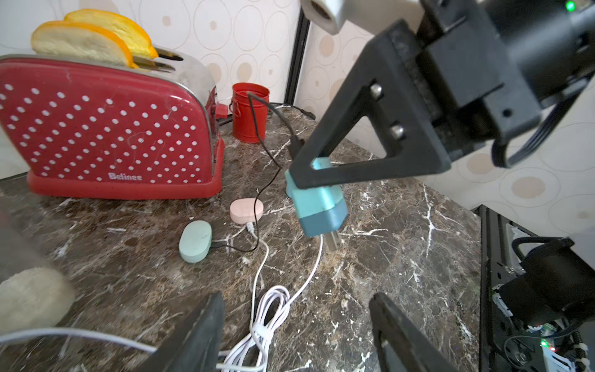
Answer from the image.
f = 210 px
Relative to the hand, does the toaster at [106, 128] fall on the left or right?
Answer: Left.
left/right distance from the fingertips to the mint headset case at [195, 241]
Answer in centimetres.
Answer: Left 14.6 cm.
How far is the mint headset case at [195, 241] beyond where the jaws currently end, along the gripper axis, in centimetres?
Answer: Approximately 17.6 cm.
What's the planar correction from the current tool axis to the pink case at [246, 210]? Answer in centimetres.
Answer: Left 8.5 cm; down 11.5 cm.
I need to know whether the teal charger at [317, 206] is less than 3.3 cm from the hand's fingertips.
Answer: No.
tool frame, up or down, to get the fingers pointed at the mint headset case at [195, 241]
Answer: Down.
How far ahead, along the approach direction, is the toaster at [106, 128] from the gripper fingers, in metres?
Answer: Approximately 0.217 m.
